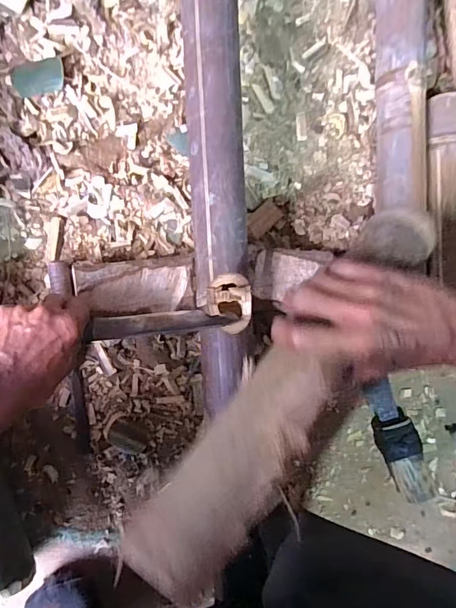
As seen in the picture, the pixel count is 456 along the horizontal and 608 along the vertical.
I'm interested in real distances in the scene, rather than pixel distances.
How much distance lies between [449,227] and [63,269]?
1.574 feet

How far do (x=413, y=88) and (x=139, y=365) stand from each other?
1.556 feet

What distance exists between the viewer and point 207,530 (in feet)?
0.975

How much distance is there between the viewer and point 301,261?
578 millimetres

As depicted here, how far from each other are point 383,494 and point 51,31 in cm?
72.7

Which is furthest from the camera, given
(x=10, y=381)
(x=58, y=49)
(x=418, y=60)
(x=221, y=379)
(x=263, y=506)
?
(x=418, y=60)

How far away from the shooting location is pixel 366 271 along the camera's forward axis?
405 millimetres

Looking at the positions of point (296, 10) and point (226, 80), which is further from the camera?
point (296, 10)

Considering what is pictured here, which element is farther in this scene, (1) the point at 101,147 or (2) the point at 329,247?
(2) the point at 329,247

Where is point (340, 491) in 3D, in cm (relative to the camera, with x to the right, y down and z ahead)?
(15.4, 26.1, 62.4)

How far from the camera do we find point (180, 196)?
0.590 metres

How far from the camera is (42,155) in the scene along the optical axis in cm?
54.0

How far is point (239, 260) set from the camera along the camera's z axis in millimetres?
513

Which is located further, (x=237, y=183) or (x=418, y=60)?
(x=418, y=60)

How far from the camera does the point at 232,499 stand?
311mm

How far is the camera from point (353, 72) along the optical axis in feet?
2.170

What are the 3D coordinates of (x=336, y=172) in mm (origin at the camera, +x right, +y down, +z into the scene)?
(140, -169, 654)

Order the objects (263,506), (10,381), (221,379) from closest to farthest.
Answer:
(263,506), (10,381), (221,379)

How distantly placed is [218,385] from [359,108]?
0.421 metres

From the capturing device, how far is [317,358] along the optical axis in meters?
0.375

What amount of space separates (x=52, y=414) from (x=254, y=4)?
571 millimetres

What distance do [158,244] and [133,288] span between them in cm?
9.0

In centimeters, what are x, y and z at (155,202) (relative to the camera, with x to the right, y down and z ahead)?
(-9.3, -12.4, 58.4)
